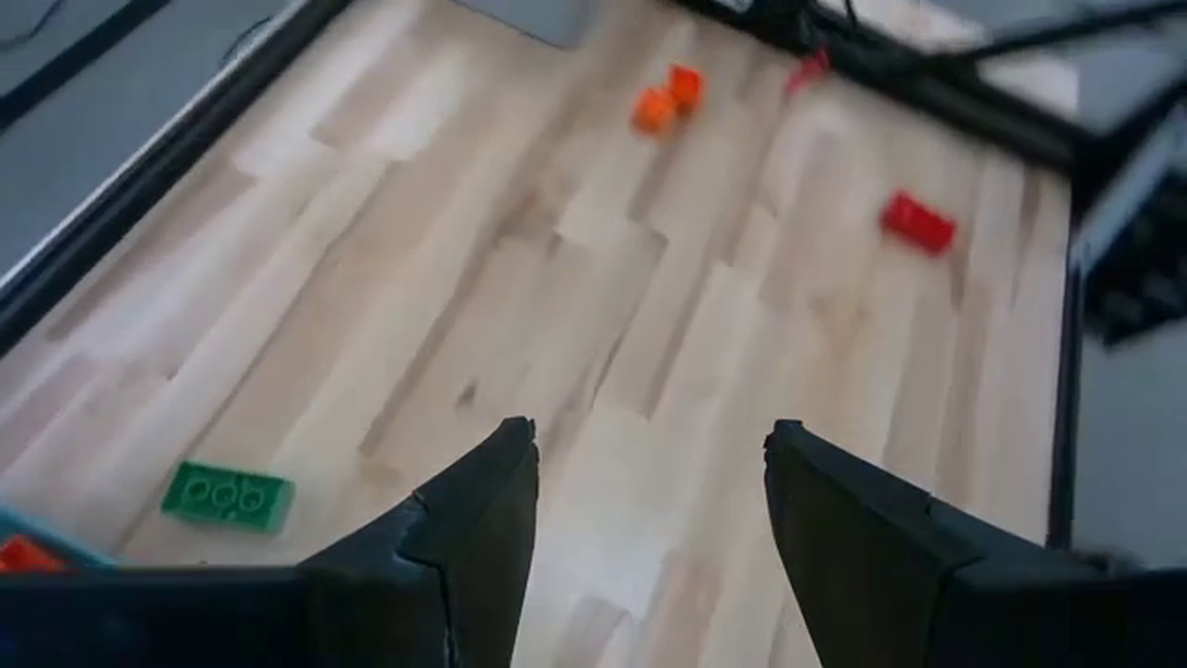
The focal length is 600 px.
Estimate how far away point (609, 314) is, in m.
0.474
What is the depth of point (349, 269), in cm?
45.2
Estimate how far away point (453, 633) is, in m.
0.062
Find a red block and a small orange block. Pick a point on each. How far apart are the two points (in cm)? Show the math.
Red block: at (913, 221), depth ≈ 54.5 cm
Small orange block: at (687, 84), depth ≈ 55.7 cm
Gap in the image plane ≈ 24.2 cm
Depth gap = 55.7 - 54.5 = 1.2 cm
Straight-line distance = sqrt(gap in the image plane^2 + depth gap^2) = sqrt(24.2^2 + 1.2^2) = 24.2 cm
